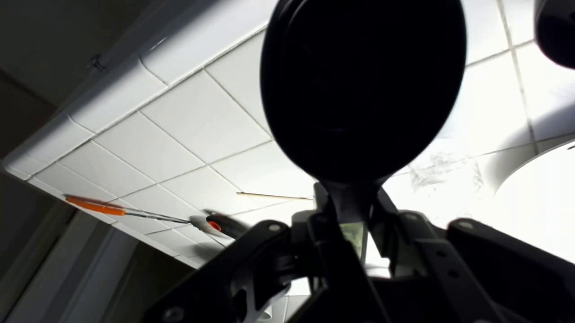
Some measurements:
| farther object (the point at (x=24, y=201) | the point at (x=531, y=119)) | point at (x=24, y=201) |
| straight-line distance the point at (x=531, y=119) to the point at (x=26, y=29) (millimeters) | 1911 |
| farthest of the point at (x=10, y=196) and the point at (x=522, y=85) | point at (x=10, y=196) |
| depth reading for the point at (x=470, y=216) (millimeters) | 412 |
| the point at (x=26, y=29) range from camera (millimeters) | 1473 |
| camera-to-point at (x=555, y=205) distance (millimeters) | 357 |
